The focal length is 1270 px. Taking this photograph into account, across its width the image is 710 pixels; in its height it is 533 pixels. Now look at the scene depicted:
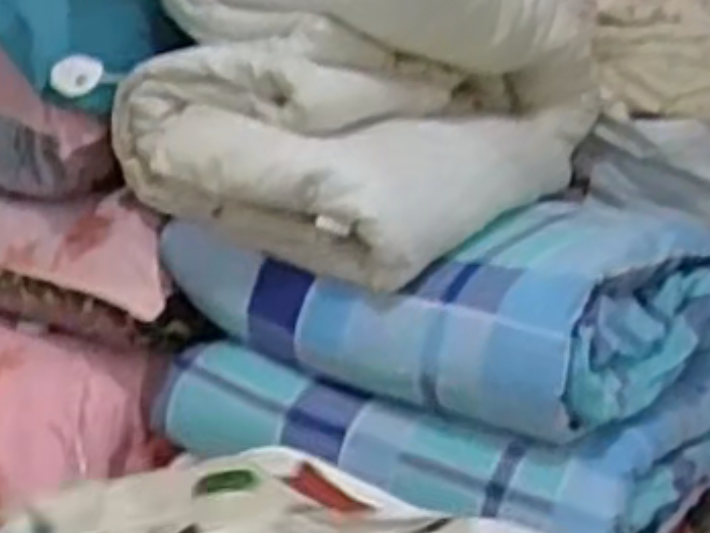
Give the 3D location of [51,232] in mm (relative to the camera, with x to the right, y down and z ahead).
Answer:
(-335, -37, 1377)

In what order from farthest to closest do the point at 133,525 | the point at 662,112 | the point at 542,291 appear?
the point at 662,112 → the point at 542,291 → the point at 133,525

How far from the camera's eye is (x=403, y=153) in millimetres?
1169

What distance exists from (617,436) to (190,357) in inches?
18.23

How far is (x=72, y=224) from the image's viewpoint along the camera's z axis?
4.468 ft

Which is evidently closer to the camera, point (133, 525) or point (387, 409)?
point (133, 525)

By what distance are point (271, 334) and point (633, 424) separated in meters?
0.350

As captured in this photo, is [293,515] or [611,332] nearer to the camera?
[293,515]

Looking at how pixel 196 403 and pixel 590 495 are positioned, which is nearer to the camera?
pixel 590 495

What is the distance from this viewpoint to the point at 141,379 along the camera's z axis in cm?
140.5

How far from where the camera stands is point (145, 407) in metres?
1.390

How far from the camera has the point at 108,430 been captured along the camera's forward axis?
1.310 meters

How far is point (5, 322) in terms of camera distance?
147.4cm

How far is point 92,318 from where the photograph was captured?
1321 millimetres

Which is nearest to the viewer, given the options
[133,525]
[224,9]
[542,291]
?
[133,525]

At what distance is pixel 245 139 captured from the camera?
1.144m

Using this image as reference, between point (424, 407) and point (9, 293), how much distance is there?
538mm

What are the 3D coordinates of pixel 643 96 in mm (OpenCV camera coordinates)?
(328, -195, 1479)

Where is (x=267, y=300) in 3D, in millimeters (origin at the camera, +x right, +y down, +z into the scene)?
(-87, 33, 1258)

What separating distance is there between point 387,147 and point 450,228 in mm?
94

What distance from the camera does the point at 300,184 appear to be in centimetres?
113.8

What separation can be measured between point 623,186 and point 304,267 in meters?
0.449

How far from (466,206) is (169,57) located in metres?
0.330
